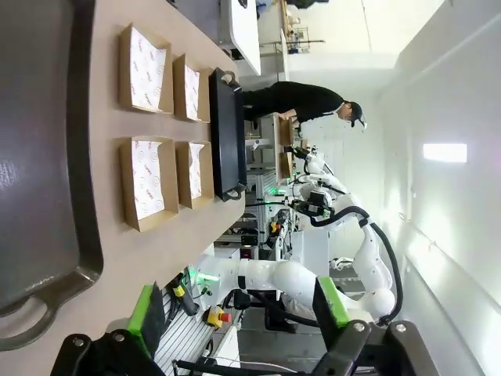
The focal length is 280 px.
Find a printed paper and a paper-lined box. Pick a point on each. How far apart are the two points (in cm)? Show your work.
Printed paper: at (149, 197), depth ≈ 48.5 cm
Paper-lined box: at (146, 156), depth ≈ 47.7 cm
Offset in the image plane ≈ 7.3 cm
Depth offset = 48.5 - 47.7 = 0.8 cm
Distance = √(offset in the image plane² + depth offset²) = √(7.3² + 0.8²) = 7.3 cm
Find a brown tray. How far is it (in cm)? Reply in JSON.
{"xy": [51, 254], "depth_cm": 26.8}
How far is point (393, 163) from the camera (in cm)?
406.1
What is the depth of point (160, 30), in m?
0.51
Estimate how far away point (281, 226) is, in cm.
287.4
